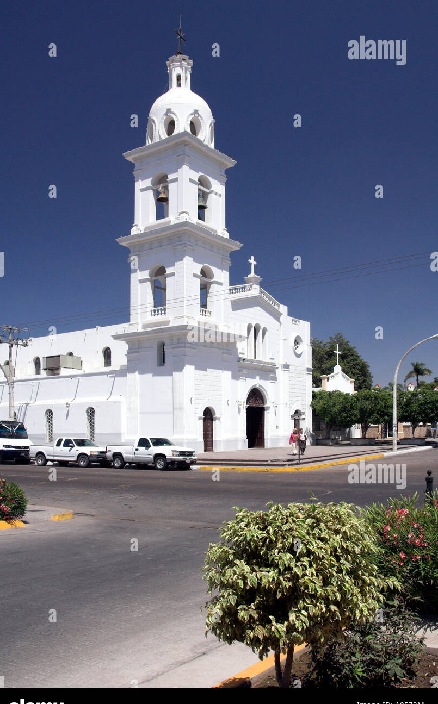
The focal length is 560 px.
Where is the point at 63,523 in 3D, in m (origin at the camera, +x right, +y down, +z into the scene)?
(-3.59, 3.97, 12.99)

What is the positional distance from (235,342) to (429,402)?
20.7m

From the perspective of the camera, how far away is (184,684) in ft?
14.7

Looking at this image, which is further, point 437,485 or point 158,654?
point 437,485

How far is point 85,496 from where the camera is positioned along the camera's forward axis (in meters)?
17.5

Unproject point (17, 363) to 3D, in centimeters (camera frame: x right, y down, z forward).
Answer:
(-1763, 101, 4917)

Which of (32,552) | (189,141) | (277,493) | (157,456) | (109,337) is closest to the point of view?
(32,552)

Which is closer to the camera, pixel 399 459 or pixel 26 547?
pixel 26 547

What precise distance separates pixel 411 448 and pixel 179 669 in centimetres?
3842

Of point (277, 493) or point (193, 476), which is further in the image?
point (193, 476)

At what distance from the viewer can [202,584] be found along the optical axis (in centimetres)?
757

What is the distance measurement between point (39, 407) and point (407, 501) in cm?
3763

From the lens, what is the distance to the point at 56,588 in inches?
294

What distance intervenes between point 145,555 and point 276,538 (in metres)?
6.24

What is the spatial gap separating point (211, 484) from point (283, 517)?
16206 millimetres

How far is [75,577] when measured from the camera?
26.4 feet

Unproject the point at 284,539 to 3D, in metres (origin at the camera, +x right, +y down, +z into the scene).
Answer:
(0.44, 1.24, 3.73)

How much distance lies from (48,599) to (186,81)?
119 feet

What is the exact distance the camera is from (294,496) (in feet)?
50.9

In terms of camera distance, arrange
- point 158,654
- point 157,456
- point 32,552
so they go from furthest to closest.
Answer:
1. point 157,456
2. point 32,552
3. point 158,654

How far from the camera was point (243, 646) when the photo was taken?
5470mm

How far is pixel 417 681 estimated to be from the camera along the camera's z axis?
4.07m

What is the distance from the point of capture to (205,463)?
29.3 meters
